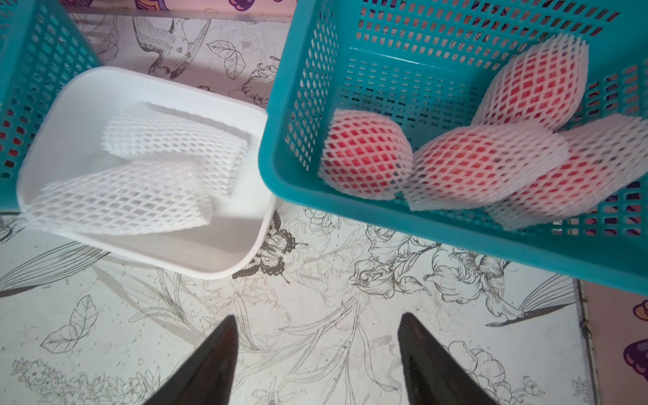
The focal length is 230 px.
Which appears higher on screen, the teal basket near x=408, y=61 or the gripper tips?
The teal basket near x=408, y=61 is higher in the photo.
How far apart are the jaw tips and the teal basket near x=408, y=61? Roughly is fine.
That's about 33 cm.
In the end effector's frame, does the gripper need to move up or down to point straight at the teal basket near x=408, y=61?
Move up.
